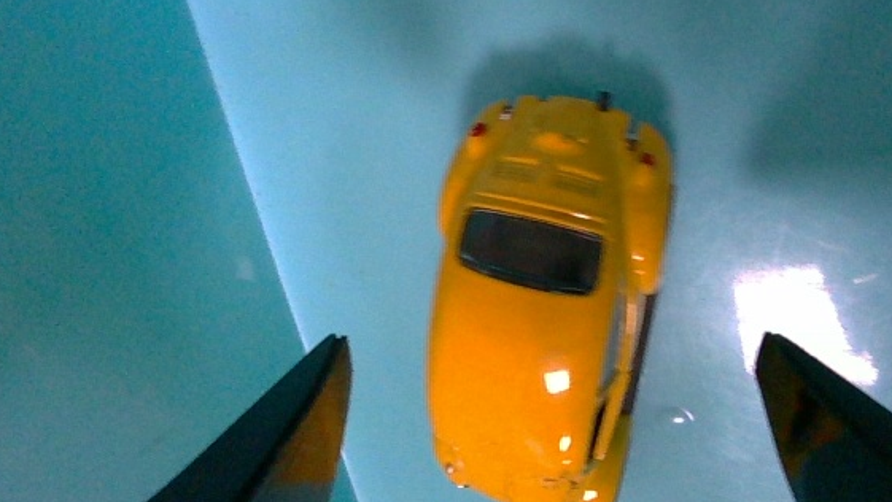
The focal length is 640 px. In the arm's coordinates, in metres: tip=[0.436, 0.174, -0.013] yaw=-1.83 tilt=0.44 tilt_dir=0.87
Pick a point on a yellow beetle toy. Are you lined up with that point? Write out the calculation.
Yellow beetle toy: pixel (547, 301)
Spot straight below the gripper: (561, 308)
Offset right in the image ≈ -0.002 m
Offset up in the image ≈ 0.001 m
Image right, in the arm's axes = (cos(yaw), sin(yaw)) = (cos(-1.83), sin(-1.83)) = (-0.256, -0.967)
Image up, in the arm's axes = (-sin(yaw), cos(yaw)) = (0.967, -0.256)
Move = offset right * image right + offset up * image up = -0.002 * (-0.256, -0.967) + 0.001 * (0.967, -0.256) = (0.001, 0.002) m
Goal = tip + move = (0.436, 0.174) + (0.001, 0.002) = (0.437, 0.176) m
Length of the move = sqrt(0.001^2 + 0.002^2) = 0.002 m
Lined up (within 0.02 m)? 0.002 < 0.02, so yes
